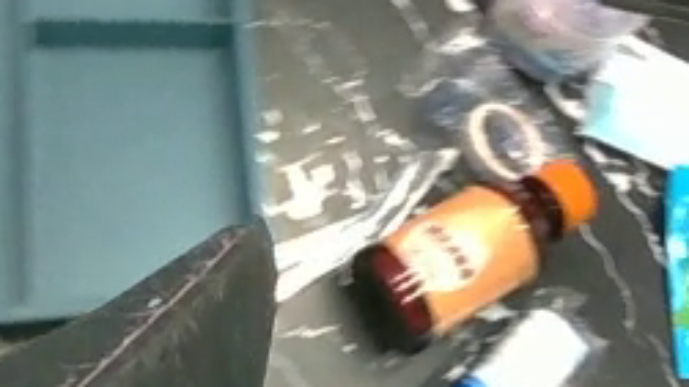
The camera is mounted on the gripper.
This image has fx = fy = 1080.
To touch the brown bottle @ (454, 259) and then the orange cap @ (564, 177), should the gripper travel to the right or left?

Right

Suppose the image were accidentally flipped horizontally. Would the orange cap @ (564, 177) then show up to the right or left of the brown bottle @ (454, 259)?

Left

